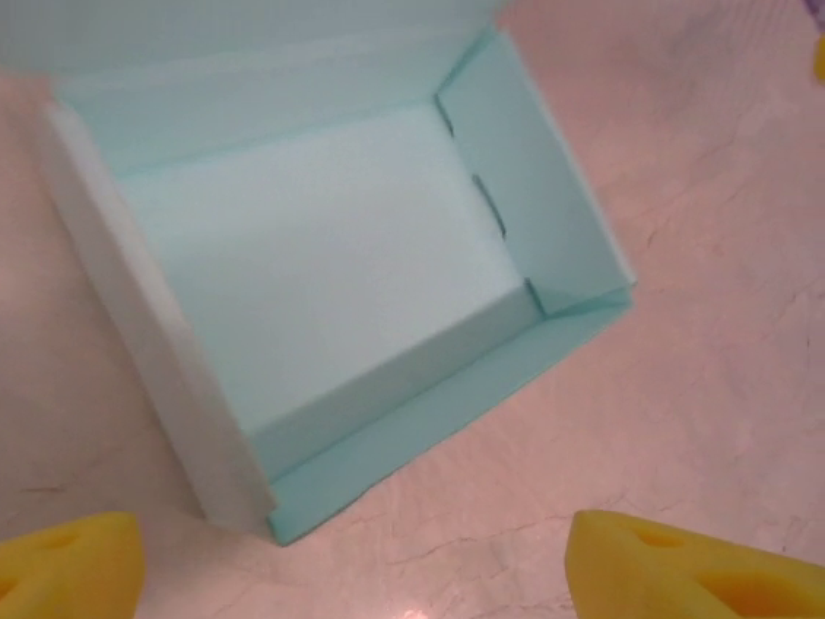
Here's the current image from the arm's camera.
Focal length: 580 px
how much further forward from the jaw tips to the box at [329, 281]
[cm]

10.8cm

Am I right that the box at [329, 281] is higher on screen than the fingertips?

yes

